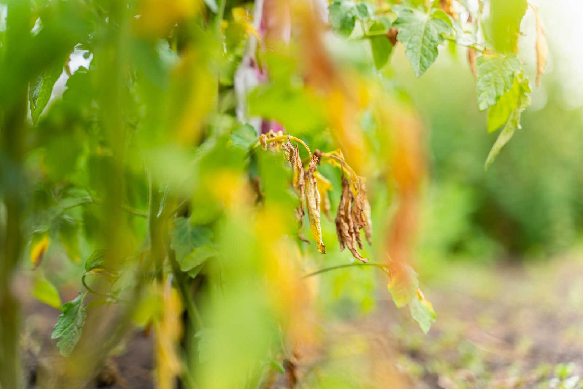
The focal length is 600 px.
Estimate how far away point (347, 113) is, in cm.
23.1
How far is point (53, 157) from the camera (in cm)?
44.4
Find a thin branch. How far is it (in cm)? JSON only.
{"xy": [347, 265], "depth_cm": 48.8}
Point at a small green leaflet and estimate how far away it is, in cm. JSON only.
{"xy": [511, 122], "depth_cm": 43.8}
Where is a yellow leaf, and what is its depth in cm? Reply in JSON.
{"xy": [313, 204], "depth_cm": 35.4}
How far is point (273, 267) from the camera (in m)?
0.230
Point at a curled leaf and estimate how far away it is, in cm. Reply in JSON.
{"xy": [297, 182], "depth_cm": 38.5}
